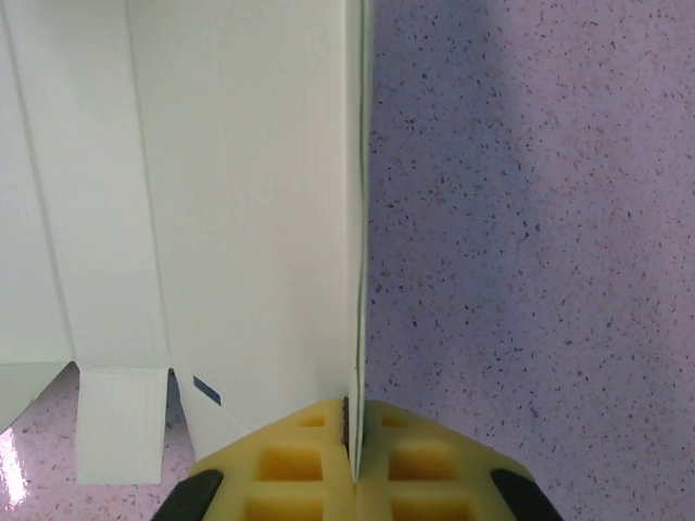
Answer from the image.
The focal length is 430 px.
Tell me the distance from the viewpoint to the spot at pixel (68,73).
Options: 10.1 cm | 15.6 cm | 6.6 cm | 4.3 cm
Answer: 15.6 cm
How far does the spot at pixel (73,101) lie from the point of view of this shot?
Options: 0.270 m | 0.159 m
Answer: 0.159 m
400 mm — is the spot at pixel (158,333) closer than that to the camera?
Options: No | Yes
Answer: Yes
